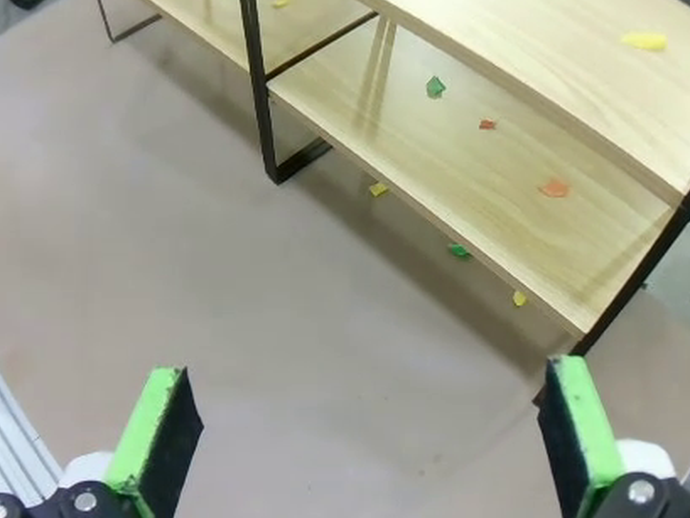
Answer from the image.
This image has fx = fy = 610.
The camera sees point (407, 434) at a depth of 58.0cm.
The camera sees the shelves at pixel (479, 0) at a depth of 39.3cm.
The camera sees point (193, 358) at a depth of 62.0cm.
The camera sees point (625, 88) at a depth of 34.9cm.
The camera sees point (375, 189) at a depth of 73.4cm.
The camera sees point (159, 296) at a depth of 65.7cm.
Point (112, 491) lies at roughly 9.6cm from the camera.
